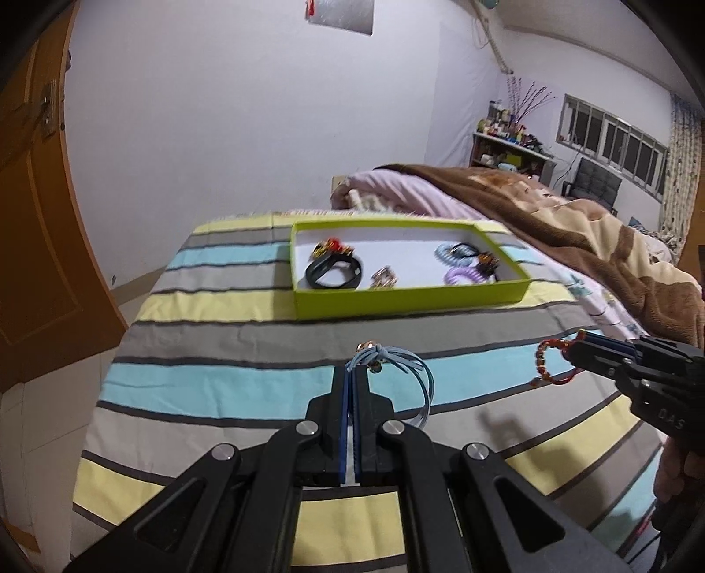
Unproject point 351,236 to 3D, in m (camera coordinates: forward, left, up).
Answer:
(0.364, -0.004, 0.091)

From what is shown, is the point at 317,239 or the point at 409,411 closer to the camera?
the point at 409,411

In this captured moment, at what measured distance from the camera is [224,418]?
167 mm

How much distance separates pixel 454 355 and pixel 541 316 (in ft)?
0.511

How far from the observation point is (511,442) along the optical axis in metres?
0.161

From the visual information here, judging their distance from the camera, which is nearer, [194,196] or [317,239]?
[317,239]

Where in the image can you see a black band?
(335, 273)

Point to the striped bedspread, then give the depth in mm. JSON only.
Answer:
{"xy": [220, 388], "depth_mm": 185}

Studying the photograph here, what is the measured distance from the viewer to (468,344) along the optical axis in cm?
23.7

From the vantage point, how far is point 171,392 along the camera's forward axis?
0.174 meters

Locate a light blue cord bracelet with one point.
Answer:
(410, 366)

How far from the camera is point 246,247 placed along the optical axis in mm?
346

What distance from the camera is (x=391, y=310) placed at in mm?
259

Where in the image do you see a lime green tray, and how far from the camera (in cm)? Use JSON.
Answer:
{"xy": [410, 300], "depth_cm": 25.4}

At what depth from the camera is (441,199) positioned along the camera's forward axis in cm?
59.9

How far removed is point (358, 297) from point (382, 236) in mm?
163

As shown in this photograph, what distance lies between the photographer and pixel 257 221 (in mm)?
411

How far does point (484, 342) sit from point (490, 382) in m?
0.047

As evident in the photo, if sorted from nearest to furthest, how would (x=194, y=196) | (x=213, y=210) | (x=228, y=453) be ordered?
1. (x=228, y=453)
2. (x=194, y=196)
3. (x=213, y=210)

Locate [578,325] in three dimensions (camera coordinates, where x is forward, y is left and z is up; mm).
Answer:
(259, -300, -29)

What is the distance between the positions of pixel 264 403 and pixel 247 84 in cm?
123.4
